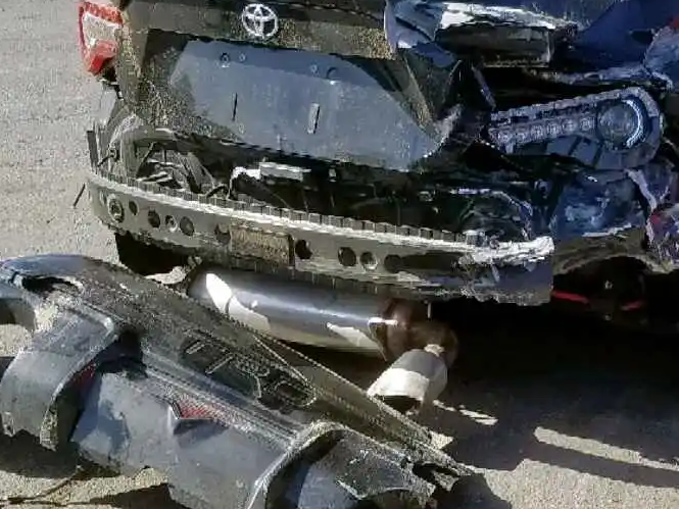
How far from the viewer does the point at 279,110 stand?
10.8 ft

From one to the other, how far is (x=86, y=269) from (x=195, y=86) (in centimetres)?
56

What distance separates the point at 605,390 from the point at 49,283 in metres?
1.55

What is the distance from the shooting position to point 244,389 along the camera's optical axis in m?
3.12

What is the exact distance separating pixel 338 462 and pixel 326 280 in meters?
0.50

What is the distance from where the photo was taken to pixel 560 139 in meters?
2.99

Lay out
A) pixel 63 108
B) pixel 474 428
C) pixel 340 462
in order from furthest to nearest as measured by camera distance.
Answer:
1. pixel 63 108
2. pixel 474 428
3. pixel 340 462

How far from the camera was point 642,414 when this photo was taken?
3580 millimetres

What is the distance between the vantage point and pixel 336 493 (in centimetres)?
286

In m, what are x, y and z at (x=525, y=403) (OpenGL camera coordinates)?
(0.52, -0.41, -3.69)

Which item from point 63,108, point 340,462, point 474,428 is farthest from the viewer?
point 63,108

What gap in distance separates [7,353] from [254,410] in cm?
129

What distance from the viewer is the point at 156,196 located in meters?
3.45

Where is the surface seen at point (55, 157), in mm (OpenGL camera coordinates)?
(-1334, 462, -6438)

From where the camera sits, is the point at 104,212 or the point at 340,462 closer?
the point at 340,462

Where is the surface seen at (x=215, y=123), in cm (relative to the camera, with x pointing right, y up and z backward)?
(-31, 33, -341)

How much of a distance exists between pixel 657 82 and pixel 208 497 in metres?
1.36

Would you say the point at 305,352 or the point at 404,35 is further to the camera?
the point at 305,352

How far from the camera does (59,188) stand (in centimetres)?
589

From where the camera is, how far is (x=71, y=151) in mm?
6557

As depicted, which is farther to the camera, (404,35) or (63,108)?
(63,108)

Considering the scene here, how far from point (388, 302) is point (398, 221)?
0.26 m

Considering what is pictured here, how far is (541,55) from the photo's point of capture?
9.67 feet
